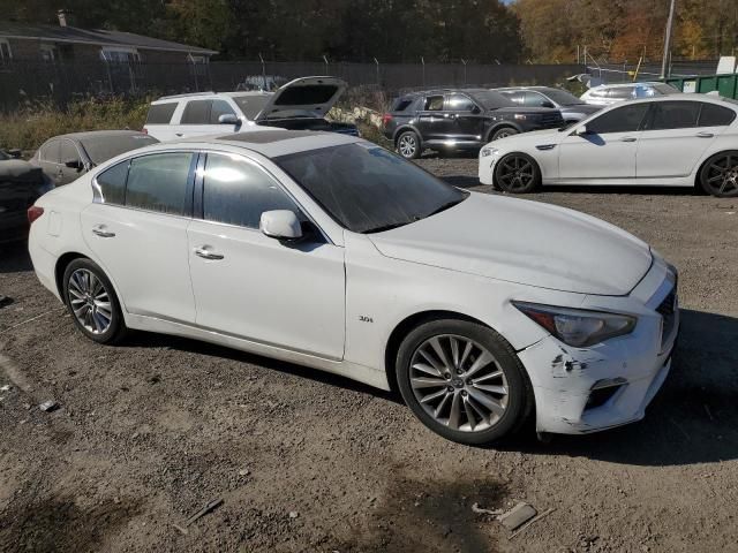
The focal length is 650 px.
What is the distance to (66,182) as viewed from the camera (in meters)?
8.95

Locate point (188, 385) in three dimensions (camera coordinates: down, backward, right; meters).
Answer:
(0.72, -4.31, -1.19)

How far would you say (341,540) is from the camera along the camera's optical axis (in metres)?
2.81

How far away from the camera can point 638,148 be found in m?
9.28

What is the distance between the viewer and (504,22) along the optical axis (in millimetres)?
74250

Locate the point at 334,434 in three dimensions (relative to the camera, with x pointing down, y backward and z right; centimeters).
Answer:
(88, -364, -19)

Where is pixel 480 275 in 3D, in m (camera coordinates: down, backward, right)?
(0.00, -3.24, 0.55)

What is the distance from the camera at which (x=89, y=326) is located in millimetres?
5031

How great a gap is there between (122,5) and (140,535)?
166 ft

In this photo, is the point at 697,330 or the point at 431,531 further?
the point at 697,330

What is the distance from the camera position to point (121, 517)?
3.04 metres

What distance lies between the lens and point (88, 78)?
2367cm

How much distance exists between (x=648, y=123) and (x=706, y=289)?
4.58m

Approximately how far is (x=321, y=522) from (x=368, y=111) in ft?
71.0

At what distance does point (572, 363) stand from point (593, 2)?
241ft

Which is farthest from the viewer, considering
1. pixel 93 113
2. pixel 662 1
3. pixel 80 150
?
pixel 662 1

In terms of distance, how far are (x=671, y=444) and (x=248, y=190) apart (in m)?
2.78

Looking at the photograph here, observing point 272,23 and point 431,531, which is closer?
point 431,531

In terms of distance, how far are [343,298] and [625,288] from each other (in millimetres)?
1466

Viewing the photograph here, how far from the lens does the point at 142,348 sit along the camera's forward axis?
4.94 meters

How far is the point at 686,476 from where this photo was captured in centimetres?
310

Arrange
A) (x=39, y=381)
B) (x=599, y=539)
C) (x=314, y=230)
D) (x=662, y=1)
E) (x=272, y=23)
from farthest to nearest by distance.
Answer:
(x=662, y=1), (x=272, y=23), (x=39, y=381), (x=314, y=230), (x=599, y=539)
